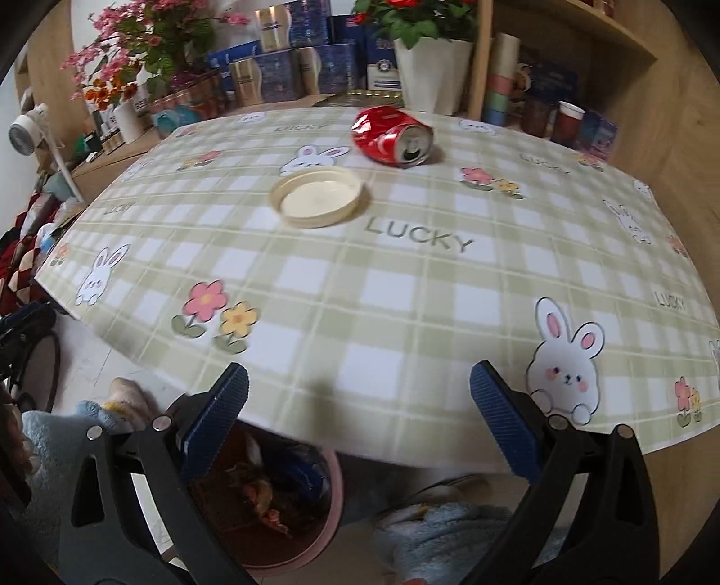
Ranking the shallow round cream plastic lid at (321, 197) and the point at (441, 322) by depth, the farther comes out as the shallow round cream plastic lid at (321, 197).
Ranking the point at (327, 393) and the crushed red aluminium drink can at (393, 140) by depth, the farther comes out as the crushed red aluminium drink can at (393, 140).
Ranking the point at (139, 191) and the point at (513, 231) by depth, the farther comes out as the point at (139, 191).
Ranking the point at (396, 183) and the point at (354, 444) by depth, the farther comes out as the point at (396, 183).
